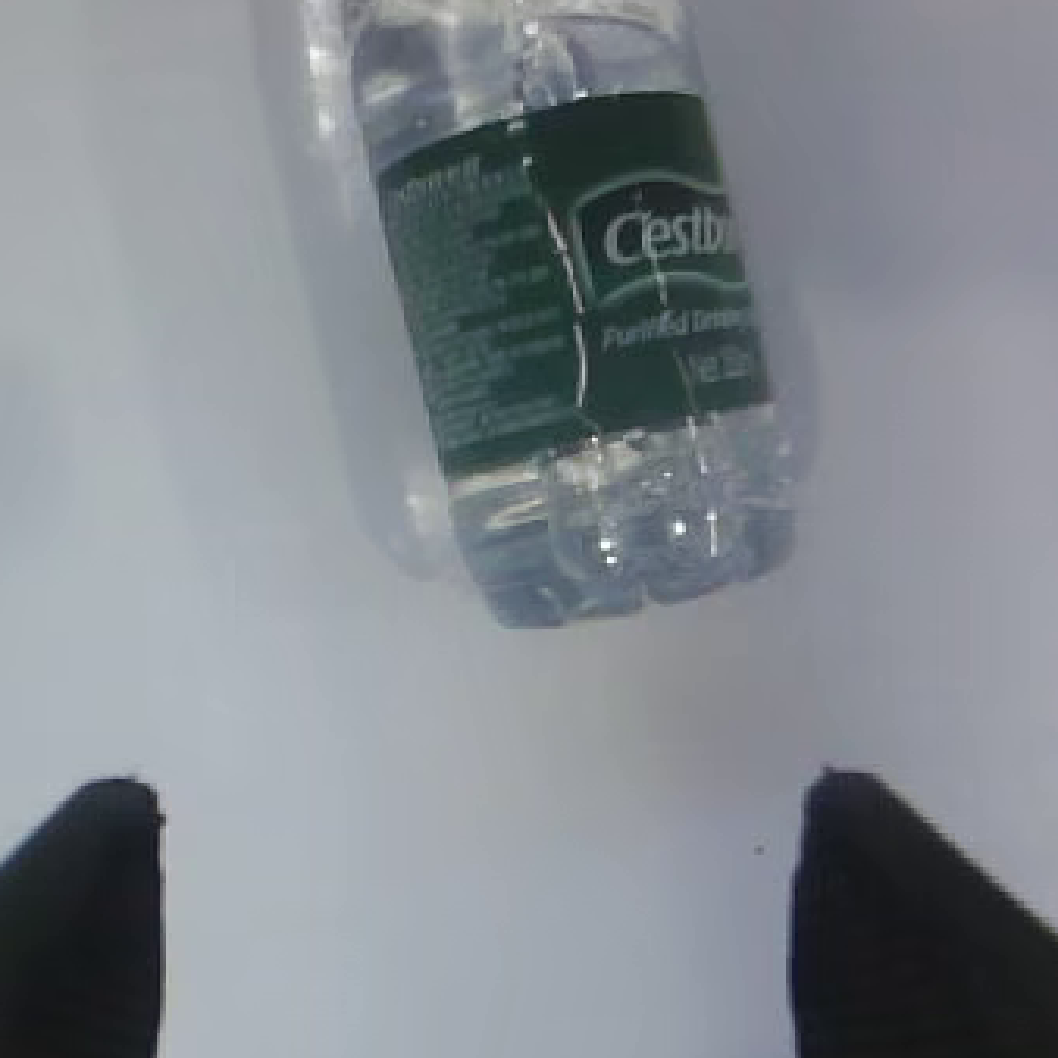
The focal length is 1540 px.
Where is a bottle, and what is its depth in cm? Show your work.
Pixel: (527, 86)
Edge pixels: (382, 227), (714, 149)
Span in pixels = √((714 - 382)² + (227 - 149)²) = 341 px
Physical span ≈ 5.7 cm
Depth = focal length × physical span / span in pixels = 1540 × 5.7 / 341 = 25.7 cm
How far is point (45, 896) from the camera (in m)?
0.096
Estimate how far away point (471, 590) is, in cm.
29.9
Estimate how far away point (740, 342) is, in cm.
25.3
